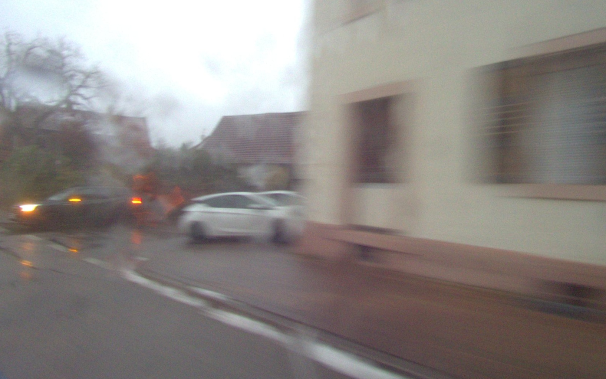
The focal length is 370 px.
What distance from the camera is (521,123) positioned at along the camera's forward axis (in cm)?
472

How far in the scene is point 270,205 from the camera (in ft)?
34.1

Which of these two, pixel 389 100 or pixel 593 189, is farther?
pixel 389 100

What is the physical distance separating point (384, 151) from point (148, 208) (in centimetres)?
1553

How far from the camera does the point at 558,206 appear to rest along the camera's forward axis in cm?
450

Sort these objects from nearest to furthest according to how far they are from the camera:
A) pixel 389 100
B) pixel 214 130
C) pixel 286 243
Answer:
pixel 389 100
pixel 286 243
pixel 214 130

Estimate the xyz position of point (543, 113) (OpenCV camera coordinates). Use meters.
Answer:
(2.96, -0.92, 4.73)

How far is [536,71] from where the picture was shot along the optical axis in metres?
4.67

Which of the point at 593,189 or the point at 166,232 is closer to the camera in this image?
the point at 593,189

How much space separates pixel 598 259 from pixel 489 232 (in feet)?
3.73

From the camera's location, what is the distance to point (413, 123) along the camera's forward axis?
595cm

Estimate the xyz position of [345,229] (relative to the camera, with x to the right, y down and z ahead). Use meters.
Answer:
(0.78, 0.72, 6.97)

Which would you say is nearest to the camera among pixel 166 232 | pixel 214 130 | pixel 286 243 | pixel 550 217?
pixel 550 217

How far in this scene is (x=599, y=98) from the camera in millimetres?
4250

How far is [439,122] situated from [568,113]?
153 cm

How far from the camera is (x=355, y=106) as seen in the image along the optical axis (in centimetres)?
701

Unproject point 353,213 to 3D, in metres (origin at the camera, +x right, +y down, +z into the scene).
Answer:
(0.95, 0.44, 7.06)

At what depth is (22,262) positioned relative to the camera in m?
7.70

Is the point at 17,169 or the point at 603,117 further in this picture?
the point at 17,169

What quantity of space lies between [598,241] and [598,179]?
0.66 m

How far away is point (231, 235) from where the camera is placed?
1052cm

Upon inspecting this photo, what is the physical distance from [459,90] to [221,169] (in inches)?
749

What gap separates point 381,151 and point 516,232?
250 centimetres
